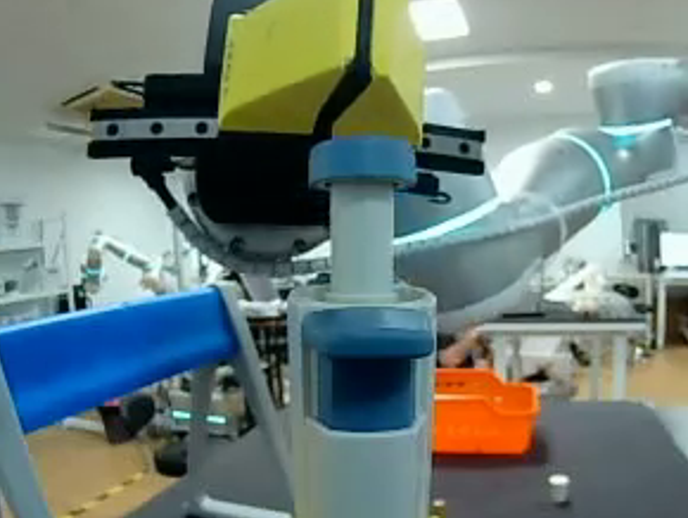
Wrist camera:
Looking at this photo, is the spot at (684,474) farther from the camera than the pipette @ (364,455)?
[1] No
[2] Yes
[2]
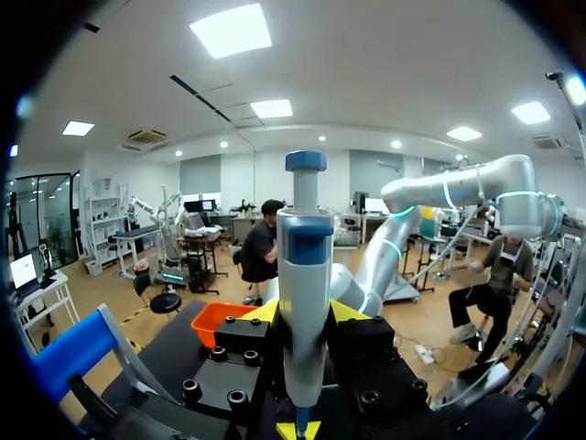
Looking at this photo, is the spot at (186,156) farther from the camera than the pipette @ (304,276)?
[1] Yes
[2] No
[1]
